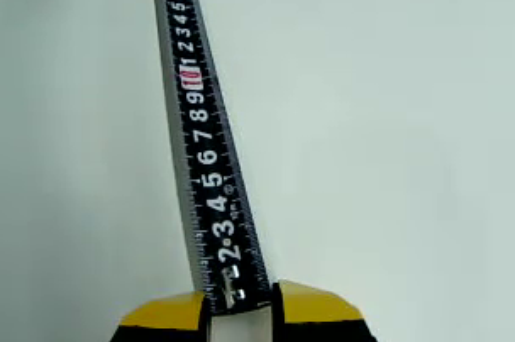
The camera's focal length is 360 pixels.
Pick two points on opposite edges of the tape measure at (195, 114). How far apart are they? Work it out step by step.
Actual size ≈ 2.4 cm
Opposite edges: (169, 121), (222, 108)
Apparent size = √((222 − 169)² + (121 − 108)²) = 55 px
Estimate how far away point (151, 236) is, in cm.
13.9
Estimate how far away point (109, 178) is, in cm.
15.0
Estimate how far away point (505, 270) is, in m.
0.126
